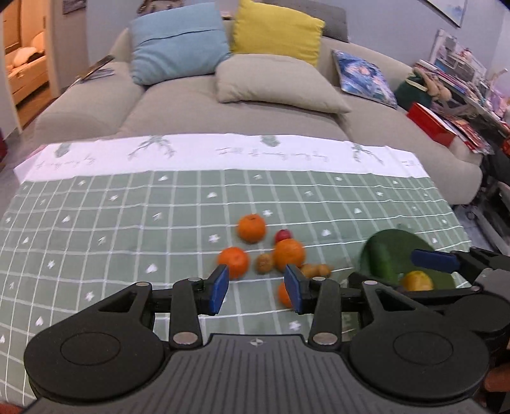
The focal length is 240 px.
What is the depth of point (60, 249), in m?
0.296
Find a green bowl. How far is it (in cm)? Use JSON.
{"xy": [399, 243], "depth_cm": 32.1}
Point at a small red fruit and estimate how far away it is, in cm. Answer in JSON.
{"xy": [284, 233], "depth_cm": 36.1}
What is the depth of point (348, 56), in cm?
98.1
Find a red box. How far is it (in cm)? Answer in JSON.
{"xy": [418, 114], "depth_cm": 90.7}
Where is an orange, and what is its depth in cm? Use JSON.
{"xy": [250, 226], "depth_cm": 35.6}
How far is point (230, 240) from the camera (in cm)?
36.9
